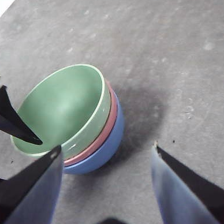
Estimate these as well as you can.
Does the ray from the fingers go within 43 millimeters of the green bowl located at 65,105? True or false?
false
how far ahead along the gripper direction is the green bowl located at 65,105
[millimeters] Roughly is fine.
Still 271 millimeters.
